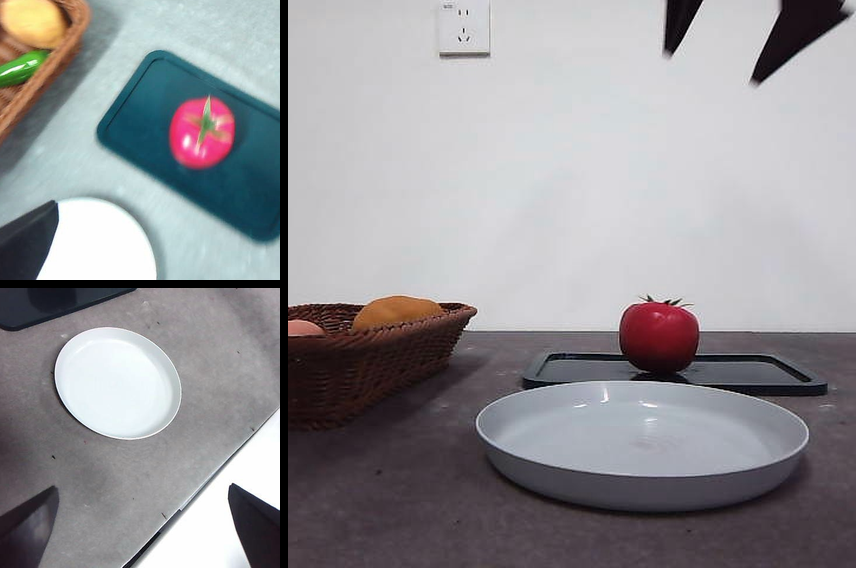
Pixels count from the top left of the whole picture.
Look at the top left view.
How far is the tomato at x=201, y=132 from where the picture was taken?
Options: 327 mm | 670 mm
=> 327 mm
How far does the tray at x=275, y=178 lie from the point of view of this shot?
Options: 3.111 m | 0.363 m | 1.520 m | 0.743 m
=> 0.363 m
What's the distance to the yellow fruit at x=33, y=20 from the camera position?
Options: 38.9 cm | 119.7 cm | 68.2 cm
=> 38.9 cm
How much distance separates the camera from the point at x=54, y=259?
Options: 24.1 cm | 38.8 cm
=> 38.8 cm
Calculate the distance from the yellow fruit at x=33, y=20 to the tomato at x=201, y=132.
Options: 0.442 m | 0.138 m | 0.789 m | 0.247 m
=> 0.247 m
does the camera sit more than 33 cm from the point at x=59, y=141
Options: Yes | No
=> Yes
